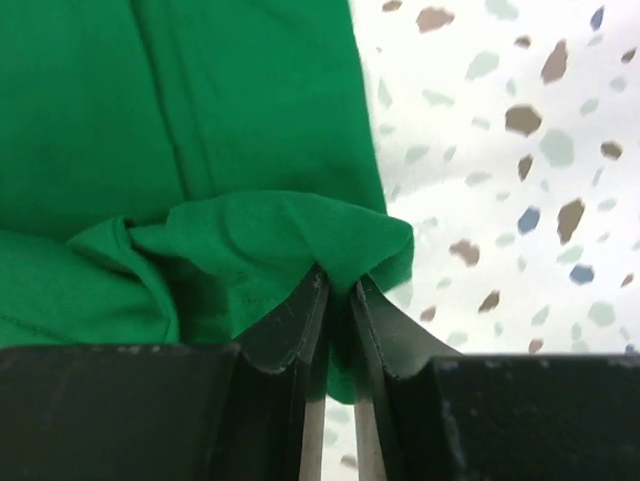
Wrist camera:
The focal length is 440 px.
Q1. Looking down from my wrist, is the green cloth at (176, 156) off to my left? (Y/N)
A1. Y

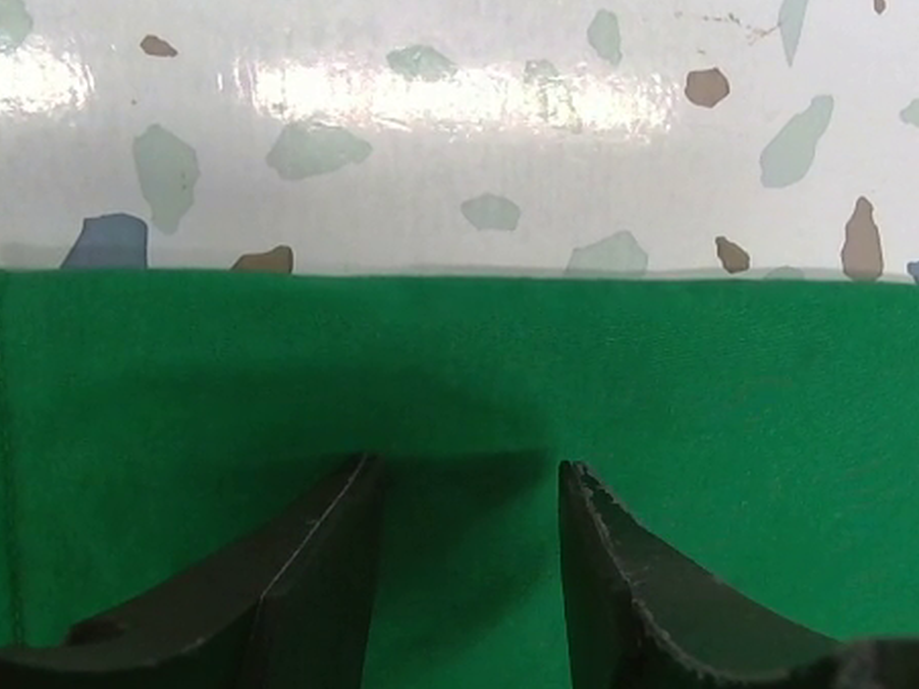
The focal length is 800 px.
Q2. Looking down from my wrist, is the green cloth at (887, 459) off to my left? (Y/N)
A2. N

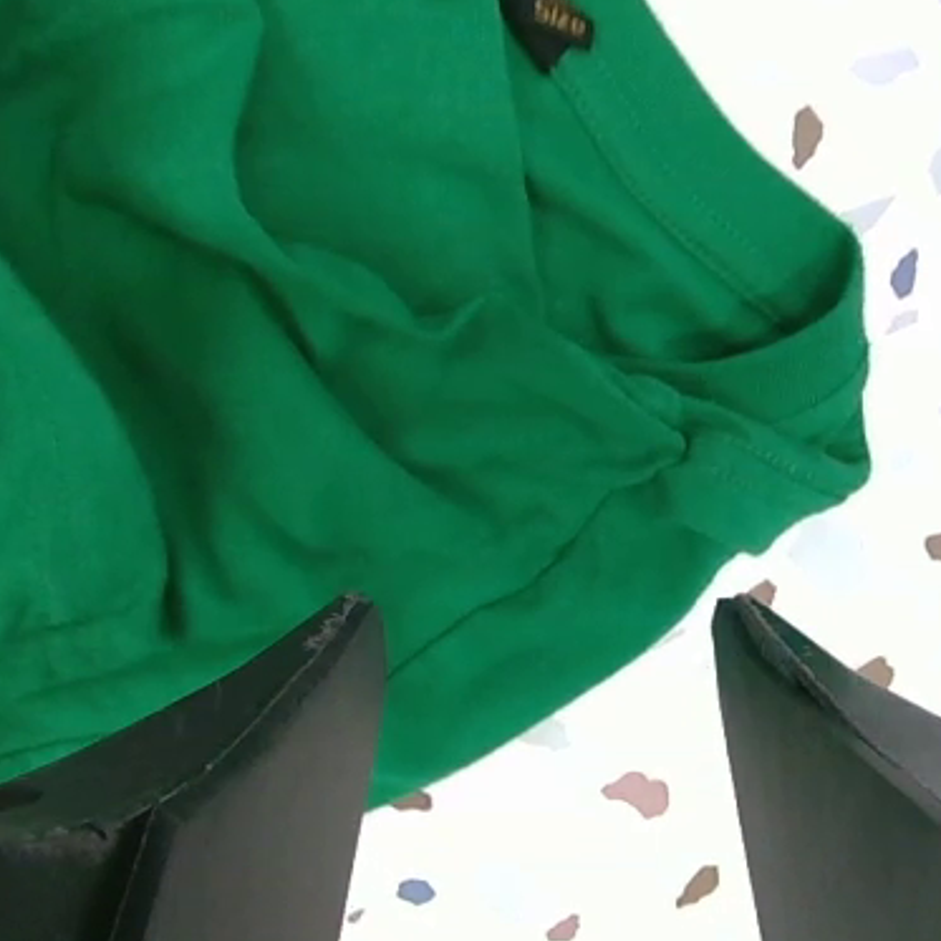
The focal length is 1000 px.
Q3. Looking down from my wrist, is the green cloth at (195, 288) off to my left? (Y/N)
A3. Y

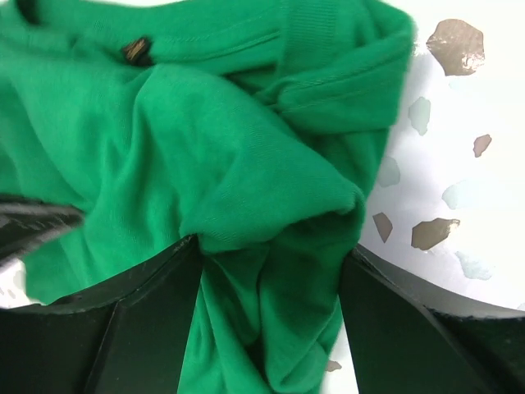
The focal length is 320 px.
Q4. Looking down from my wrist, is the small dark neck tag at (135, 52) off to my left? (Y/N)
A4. Y

